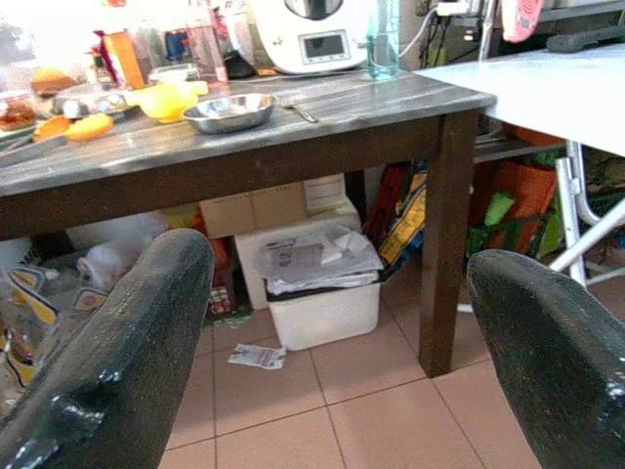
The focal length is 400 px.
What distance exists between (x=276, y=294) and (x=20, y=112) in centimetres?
64.1

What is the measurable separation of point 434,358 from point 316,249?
41.3cm

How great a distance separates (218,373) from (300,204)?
0.533 meters

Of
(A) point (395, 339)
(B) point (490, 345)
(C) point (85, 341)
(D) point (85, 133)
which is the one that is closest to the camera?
(C) point (85, 341)

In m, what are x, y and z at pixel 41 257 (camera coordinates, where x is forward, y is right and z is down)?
(1.205, -0.844, 0.078)

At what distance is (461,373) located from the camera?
39.77 inches

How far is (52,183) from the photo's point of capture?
533mm

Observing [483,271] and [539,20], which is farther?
[539,20]

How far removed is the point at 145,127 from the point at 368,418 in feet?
2.627

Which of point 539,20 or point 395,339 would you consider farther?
point 395,339

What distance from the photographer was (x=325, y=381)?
3.384ft

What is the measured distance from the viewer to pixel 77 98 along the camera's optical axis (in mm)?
750

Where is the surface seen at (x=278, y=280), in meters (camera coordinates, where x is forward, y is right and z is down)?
(1.002, -0.092, 0.123)

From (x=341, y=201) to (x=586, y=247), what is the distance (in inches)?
26.30

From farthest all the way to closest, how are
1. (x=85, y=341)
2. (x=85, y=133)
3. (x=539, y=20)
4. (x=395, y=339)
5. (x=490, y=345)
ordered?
(x=395, y=339) > (x=539, y=20) > (x=85, y=133) > (x=490, y=345) > (x=85, y=341)

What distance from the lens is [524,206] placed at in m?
1.137

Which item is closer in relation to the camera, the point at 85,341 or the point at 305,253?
the point at 85,341

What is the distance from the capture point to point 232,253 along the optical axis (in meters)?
1.243

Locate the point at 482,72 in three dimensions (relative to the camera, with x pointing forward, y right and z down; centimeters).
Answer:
(80.6, 34.5, -32.8)

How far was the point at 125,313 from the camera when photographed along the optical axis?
0.065 metres

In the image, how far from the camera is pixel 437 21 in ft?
3.513

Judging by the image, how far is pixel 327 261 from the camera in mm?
1049

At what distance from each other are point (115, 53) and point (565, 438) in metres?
0.974
